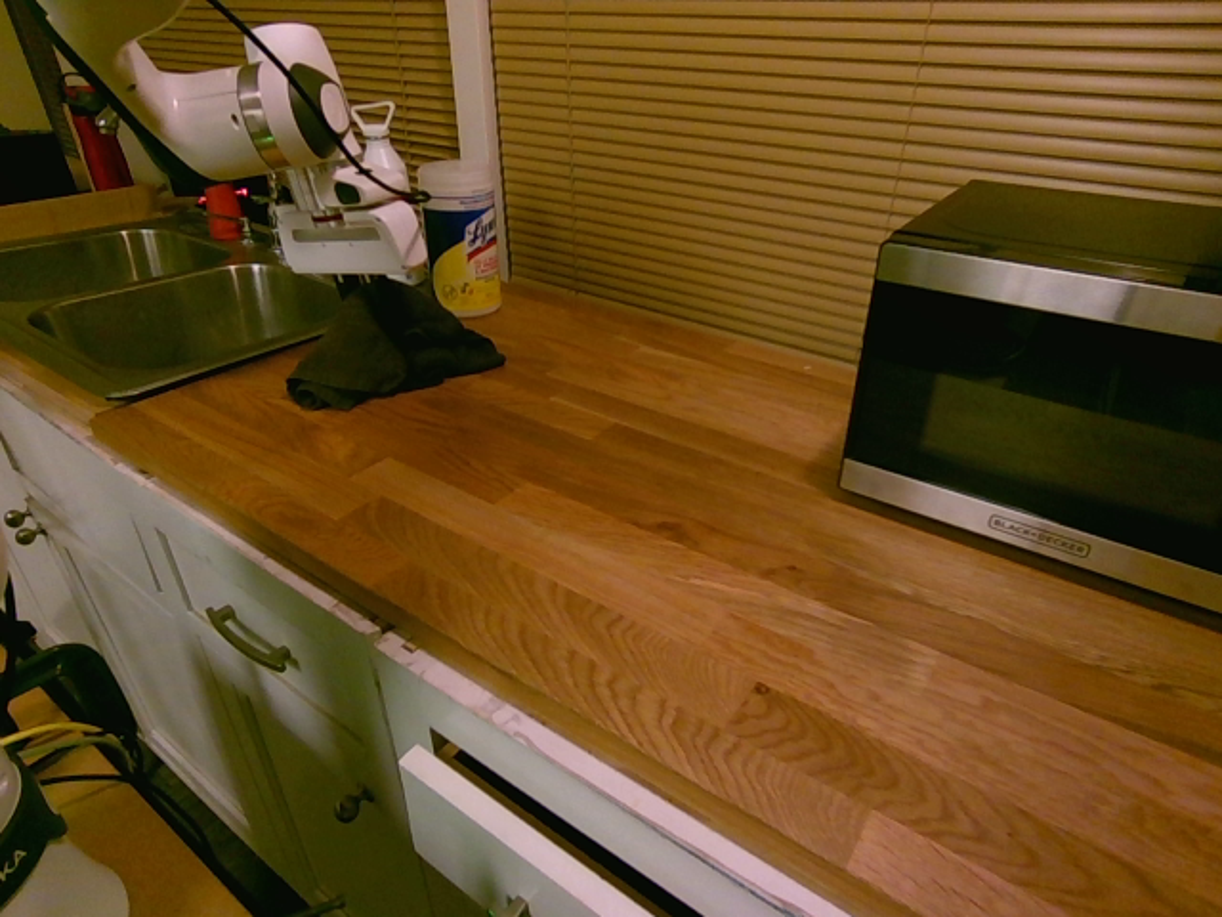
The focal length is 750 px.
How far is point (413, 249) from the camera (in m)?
0.835
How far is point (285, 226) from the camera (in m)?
0.891
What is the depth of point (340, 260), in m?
0.874
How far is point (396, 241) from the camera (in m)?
0.815
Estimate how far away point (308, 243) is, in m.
0.887
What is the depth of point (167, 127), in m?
0.679
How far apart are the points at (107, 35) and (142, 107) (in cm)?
11.2
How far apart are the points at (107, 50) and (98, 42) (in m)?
0.010
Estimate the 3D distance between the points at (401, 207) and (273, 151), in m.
0.145
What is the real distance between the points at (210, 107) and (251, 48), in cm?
10.8
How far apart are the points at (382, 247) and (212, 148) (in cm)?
18.4
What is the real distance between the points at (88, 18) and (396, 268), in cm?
35.1
